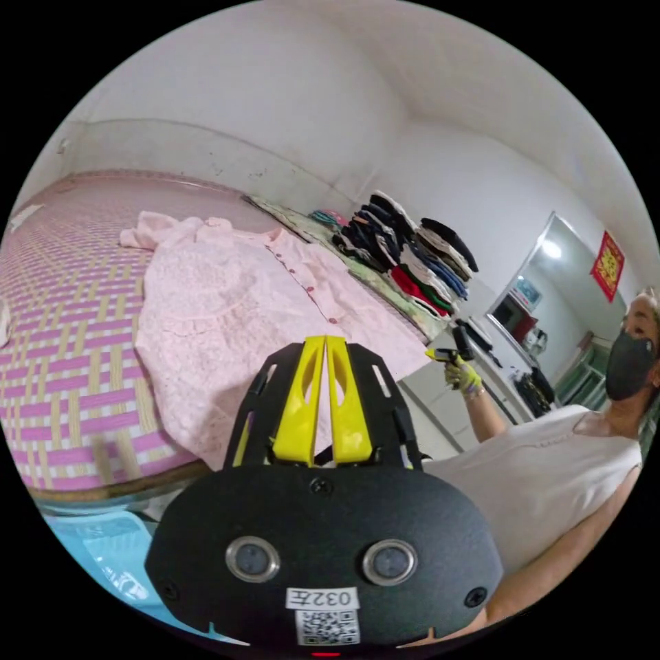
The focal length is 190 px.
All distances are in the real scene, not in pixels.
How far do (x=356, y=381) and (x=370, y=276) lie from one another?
0.931 meters

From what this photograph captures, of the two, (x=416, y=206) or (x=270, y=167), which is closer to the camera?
(x=270, y=167)

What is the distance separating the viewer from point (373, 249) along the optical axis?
107.3 cm

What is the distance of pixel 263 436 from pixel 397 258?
1332mm

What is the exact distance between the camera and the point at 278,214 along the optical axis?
1267mm

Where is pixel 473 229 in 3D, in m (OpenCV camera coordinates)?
(1.504, -1.143, 1.549)

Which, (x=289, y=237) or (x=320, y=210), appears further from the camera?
(x=320, y=210)

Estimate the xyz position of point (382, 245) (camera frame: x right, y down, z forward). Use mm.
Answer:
(306, -560, 1081)

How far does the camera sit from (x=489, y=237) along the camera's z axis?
1472 mm

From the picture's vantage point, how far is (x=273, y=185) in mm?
1481

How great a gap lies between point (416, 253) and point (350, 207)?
6.061 feet

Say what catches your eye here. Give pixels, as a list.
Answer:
- pink-and-yellow woven mat (62, 331)
- red hanging sign (608, 265)
- small white sticker (322, 598)

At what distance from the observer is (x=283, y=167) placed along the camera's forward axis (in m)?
1.383

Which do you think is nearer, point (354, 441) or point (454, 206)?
point (354, 441)

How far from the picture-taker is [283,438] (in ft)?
0.213

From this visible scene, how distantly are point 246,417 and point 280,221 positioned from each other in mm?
1507

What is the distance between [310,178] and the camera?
5.276 ft

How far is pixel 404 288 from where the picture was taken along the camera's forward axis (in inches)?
34.54
